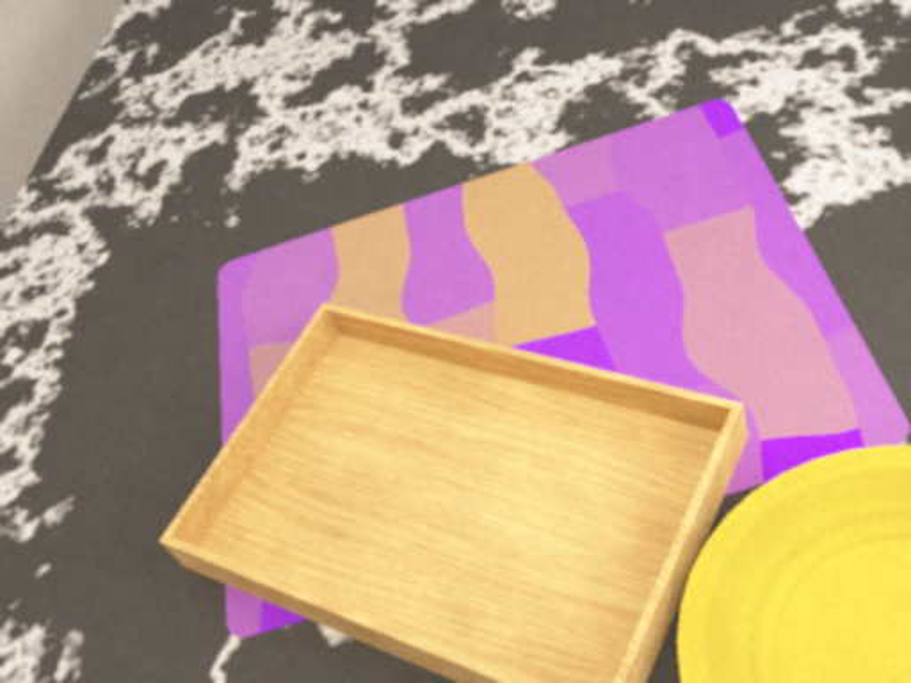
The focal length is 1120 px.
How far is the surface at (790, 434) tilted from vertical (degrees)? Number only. 90
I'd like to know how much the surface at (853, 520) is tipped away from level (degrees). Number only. 24
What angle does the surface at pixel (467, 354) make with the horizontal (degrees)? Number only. 90
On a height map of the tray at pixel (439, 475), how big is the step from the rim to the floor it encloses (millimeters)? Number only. 22
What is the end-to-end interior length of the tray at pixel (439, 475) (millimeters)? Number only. 228
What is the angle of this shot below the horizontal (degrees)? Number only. 47
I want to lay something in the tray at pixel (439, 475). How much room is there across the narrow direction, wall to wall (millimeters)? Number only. 147
